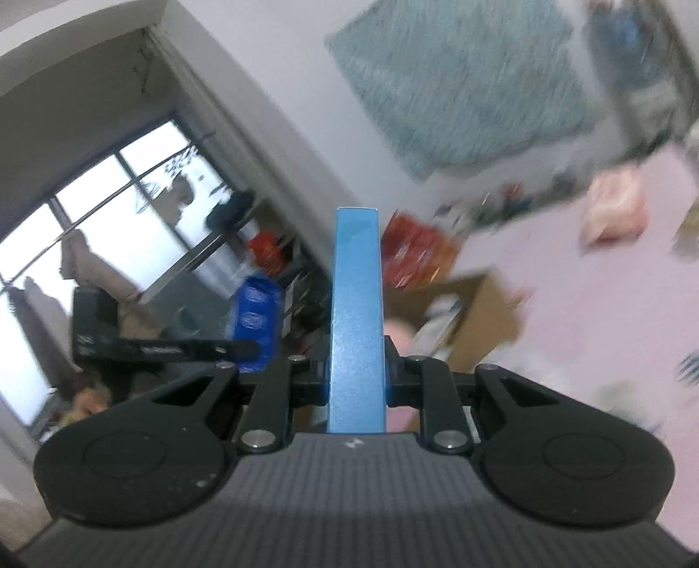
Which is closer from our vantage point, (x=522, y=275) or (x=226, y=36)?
(x=522, y=275)

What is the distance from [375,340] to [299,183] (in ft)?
6.00

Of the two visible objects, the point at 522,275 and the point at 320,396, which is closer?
the point at 320,396

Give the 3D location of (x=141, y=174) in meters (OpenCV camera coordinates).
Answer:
(-2.100, -0.962, 2.556)

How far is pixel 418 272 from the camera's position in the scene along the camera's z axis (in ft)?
5.56

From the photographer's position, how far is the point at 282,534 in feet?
0.12

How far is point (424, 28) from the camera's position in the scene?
4.379 feet

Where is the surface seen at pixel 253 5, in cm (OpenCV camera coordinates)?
(-71.5, -186.6, 159.6)

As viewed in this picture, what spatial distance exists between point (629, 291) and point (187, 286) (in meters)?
2.92

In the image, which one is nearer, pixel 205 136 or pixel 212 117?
pixel 212 117

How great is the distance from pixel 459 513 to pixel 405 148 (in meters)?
2.09

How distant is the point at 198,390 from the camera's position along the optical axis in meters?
0.07

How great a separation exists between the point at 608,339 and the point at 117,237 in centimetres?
323.4

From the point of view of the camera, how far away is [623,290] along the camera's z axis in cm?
36.3

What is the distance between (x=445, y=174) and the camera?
192.7cm

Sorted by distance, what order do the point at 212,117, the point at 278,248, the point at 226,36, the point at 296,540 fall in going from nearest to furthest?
the point at 296,540, the point at 226,36, the point at 212,117, the point at 278,248

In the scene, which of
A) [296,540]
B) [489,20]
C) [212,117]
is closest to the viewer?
[296,540]

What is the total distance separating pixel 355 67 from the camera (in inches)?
68.06

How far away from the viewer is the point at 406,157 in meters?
1.98

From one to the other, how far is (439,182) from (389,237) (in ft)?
2.02

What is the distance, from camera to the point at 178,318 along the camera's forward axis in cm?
244.8

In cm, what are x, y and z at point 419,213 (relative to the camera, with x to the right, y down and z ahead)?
(41.0, -38.4, 204.0)

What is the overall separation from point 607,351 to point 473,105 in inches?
62.55
